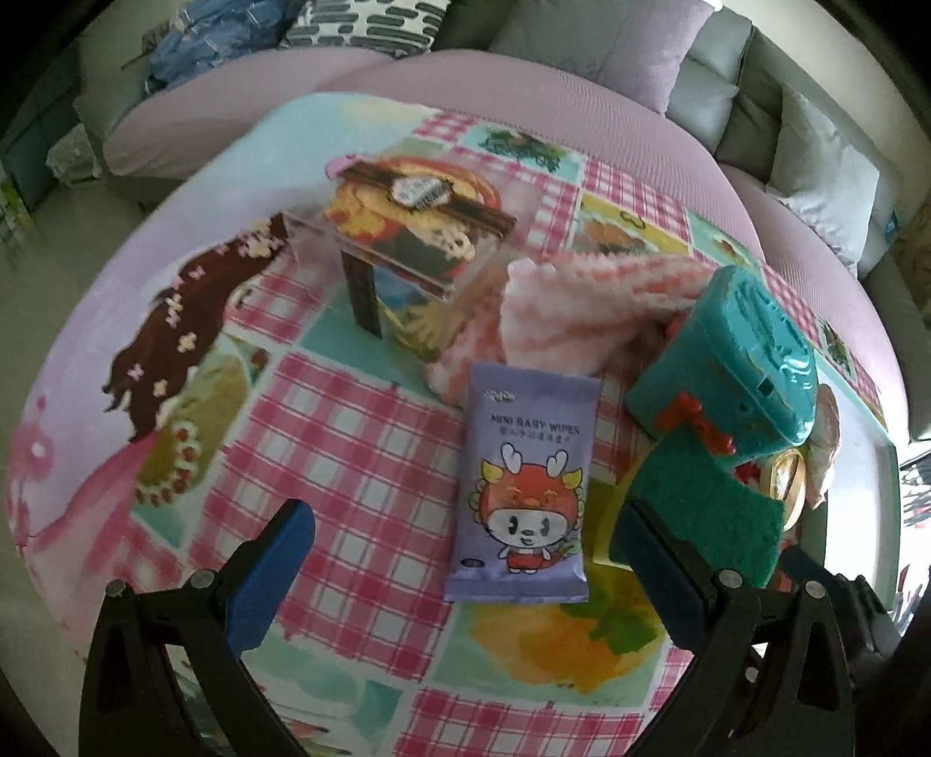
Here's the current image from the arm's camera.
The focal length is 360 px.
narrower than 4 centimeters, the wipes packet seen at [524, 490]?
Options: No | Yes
No
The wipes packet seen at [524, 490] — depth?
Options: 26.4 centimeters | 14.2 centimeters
14.2 centimeters
